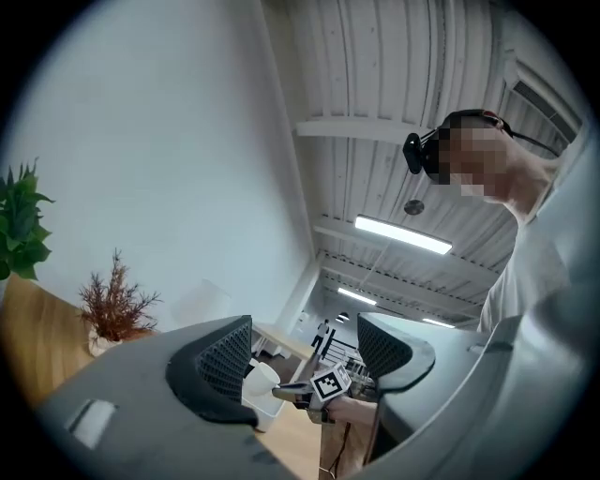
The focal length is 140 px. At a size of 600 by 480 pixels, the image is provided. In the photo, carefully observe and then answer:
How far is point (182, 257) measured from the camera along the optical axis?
33.12 inches

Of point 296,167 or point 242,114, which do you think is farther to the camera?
point 296,167

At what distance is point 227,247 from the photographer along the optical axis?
1.213 m

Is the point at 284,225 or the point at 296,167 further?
the point at 284,225

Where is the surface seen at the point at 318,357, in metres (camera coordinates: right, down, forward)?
(0.462, 3.373, 3.377)

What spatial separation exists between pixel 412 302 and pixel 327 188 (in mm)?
4157

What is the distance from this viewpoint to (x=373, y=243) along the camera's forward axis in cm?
225.7

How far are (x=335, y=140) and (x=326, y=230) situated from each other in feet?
4.847

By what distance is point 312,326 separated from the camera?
454.0 cm

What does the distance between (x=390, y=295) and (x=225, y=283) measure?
443.6 cm

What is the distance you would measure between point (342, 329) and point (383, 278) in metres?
2.443

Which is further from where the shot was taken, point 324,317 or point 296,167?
point 324,317

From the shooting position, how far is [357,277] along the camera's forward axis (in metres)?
3.441

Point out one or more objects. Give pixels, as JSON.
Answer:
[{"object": "white cup", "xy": [262, 384]}]

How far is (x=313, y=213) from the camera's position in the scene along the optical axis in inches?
97.69

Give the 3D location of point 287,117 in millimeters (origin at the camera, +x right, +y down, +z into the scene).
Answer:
(-151, -1254, 1172)

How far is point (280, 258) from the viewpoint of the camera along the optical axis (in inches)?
85.34

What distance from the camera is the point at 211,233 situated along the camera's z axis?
1.027 metres
